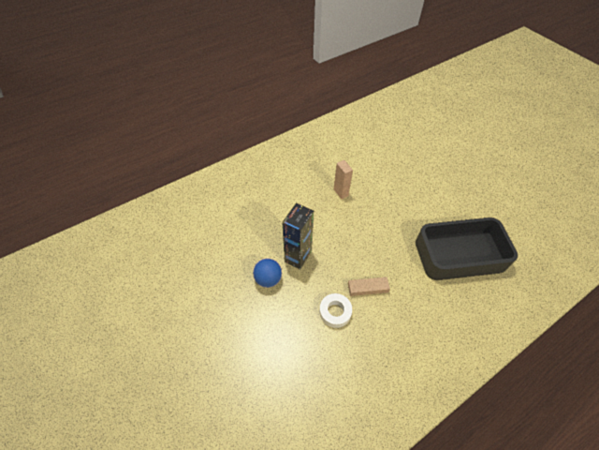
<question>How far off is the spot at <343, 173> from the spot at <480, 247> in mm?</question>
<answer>330 mm</answer>
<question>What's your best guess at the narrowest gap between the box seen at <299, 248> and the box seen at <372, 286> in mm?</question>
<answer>98 mm</answer>
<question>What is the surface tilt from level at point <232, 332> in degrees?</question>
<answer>0 deg</answer>
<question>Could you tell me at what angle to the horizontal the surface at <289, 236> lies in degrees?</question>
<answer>90 deg</answer>
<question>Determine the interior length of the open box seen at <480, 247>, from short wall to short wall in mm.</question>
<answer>159 mm</answer>
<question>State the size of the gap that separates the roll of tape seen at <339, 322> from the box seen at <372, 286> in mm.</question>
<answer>15 mm</answer>
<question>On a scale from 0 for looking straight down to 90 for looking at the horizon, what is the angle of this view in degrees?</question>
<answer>35 deg</answer>
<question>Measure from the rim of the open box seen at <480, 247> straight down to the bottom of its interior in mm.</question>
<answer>41 mm</answer>
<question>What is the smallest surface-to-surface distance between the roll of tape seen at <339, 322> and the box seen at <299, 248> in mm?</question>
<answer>82 mm</answer>
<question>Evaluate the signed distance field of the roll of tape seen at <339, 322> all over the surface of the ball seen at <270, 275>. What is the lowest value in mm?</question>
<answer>90 mm</answer>
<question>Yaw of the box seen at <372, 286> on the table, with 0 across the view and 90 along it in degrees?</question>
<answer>6 deg</answer>
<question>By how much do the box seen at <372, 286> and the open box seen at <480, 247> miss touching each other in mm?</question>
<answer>85 mm</answer>
